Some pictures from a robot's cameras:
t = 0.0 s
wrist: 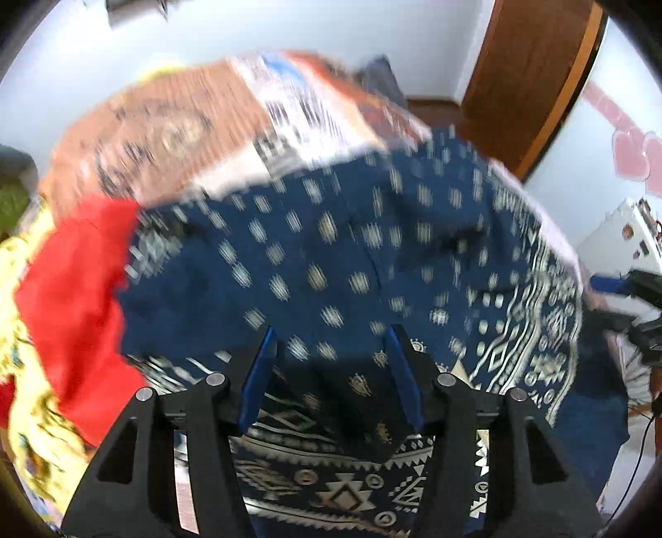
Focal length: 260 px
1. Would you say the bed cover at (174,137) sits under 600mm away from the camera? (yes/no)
yes
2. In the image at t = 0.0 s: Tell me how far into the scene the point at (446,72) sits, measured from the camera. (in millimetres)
1373mm
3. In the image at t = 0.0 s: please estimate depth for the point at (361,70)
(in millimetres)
1139mm
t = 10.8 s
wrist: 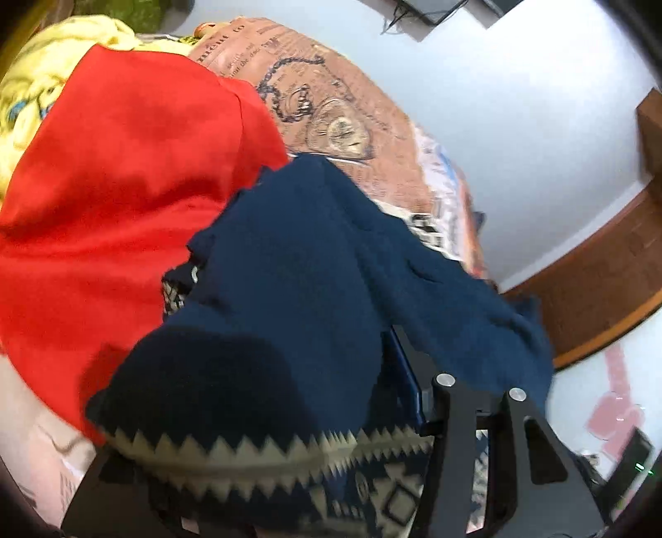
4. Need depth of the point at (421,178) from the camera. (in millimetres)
372mm
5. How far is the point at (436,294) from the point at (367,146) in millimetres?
316mm
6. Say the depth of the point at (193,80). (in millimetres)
141mm
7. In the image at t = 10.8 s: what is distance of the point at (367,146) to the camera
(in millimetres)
386mm
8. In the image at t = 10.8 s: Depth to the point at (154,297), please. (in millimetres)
110mm
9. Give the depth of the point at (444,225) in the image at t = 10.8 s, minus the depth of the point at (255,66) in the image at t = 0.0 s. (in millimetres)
-74mm
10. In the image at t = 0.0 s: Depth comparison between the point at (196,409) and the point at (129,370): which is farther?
the point at (129,370)
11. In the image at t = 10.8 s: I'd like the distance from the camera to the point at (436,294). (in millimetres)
157mm
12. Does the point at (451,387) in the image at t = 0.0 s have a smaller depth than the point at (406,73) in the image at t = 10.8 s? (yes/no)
yes
